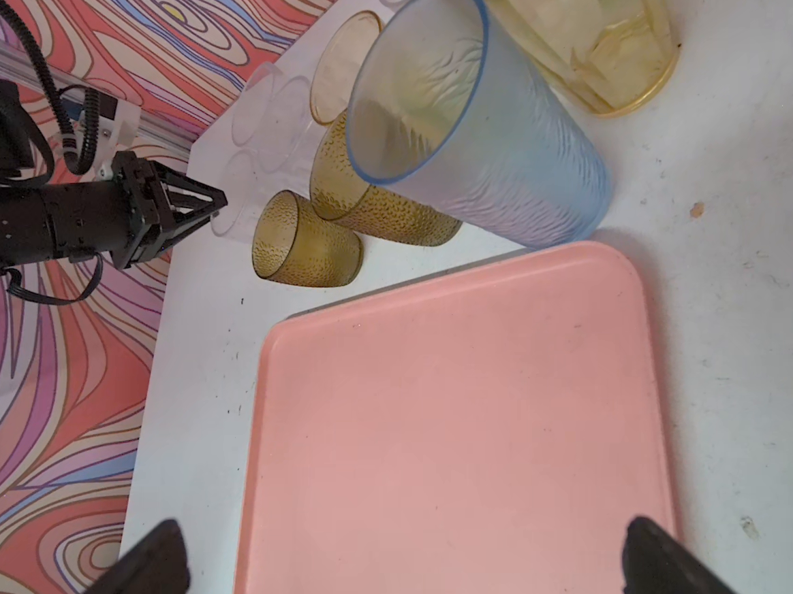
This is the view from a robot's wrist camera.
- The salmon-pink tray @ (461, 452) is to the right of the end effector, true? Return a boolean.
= true
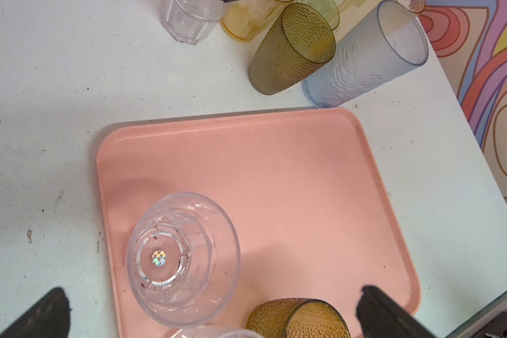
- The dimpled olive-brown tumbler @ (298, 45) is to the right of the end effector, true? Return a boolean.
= true
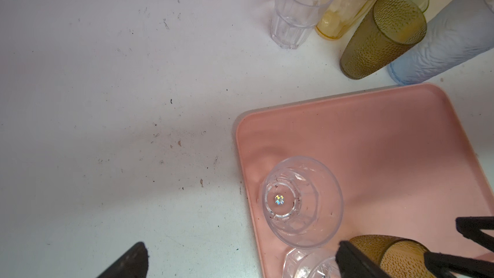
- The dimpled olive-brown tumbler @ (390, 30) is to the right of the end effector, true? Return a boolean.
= true
